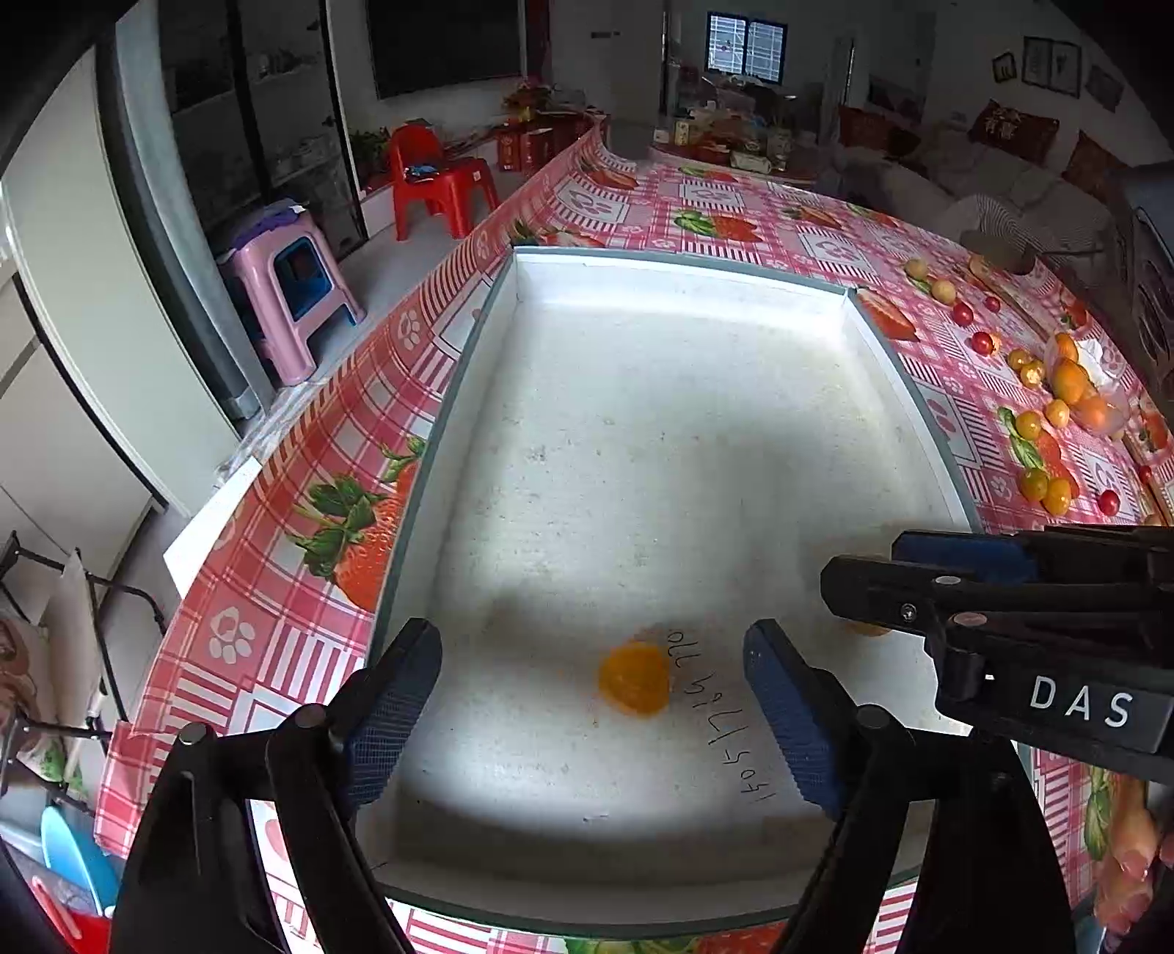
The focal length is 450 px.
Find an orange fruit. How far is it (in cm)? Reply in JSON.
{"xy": [634, 676], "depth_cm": 11.7}
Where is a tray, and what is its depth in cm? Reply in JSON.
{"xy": [469, 410], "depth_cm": 17.6}
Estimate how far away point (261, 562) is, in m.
0.120
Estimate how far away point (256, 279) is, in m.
0.845
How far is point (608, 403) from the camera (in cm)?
20.3
